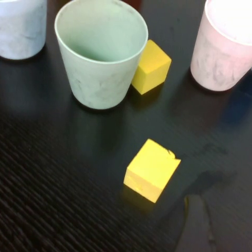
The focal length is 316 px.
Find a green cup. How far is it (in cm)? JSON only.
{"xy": [101, 52], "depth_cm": 35.0}
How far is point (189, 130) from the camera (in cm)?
35.3
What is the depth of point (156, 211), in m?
0.300
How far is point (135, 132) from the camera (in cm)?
34.0
